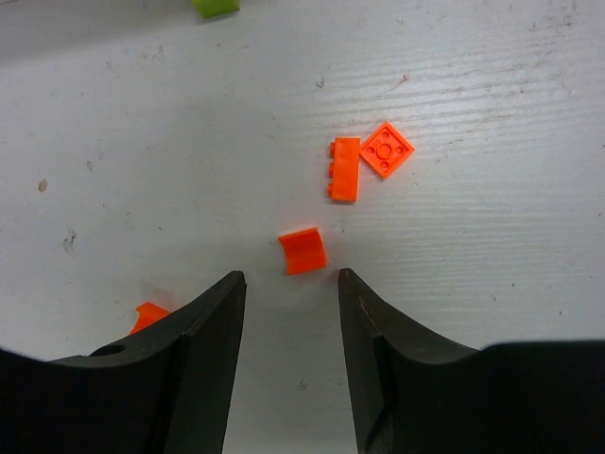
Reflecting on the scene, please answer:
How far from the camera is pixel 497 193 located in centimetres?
14.3

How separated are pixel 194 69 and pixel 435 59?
0.096 metres

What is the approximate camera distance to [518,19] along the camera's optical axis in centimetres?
13.7

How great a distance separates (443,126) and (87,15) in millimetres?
154

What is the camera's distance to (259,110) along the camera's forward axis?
151 millimetres

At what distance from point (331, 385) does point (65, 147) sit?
15.4 cm

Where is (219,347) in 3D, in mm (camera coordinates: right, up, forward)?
(-24, -34, 107)

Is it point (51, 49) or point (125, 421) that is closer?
point (125, 421)

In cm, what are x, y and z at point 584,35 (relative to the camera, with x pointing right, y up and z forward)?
(10.3, 7.1, 13.5)

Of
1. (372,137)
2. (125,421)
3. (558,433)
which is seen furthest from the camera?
(372,137)

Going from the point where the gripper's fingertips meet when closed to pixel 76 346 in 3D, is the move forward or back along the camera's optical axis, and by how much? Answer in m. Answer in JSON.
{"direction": "forward", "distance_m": 0.020}

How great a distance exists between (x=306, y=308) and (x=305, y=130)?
0.073 meters

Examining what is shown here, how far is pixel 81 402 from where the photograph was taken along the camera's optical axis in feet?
0.156

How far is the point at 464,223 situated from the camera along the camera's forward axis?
145mm

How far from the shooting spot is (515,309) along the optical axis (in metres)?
0.146

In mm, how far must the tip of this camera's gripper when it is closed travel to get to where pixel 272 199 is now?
33

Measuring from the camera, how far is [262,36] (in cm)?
14.8

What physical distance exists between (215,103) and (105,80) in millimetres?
49

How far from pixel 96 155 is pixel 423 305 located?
0.497 feet

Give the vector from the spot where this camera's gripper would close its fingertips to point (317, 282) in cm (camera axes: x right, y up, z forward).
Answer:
(1.0, -0.2, 0.5)

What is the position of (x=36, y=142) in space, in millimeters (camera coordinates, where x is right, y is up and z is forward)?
(-118, 38, 162)

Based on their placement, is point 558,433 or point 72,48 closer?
point 558,433

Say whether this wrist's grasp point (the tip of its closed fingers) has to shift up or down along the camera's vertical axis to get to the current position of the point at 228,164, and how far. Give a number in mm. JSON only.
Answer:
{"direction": "up", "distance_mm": 46}

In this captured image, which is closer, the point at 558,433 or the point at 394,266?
the point at 558,433

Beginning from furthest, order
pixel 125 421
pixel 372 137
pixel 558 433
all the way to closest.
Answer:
pixel 372 137 → pixel 125 421 → pixel 558 433

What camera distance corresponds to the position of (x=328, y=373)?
157mm

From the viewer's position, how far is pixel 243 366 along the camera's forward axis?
0.161 m
